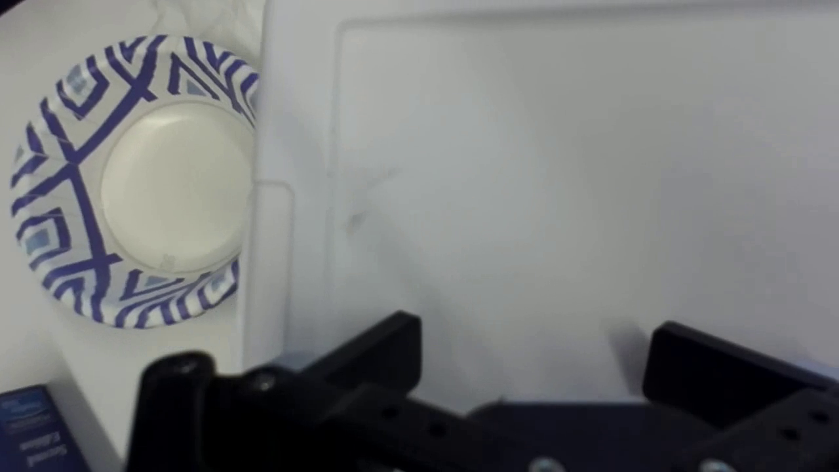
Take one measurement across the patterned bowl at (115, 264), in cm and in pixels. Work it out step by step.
True size: about 14.6 cm
Edge pixels: (118, 326), (142, 37)
Size in the image = sqrt((142 - 118)^2 + (326 - 37)^2) = 290 px
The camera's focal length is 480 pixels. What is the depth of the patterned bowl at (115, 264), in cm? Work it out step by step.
Distance = focal length * true size / size in the image = 480 * 14.6 / 290 = 24.2 cm
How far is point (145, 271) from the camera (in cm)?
26.4
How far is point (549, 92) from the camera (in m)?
0.157
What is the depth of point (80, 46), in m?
0.291
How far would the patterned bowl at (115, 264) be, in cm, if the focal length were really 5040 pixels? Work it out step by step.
Distance = focal length * true size / size in the image = 5040 * 14.6 / 290 = 253.7 cm
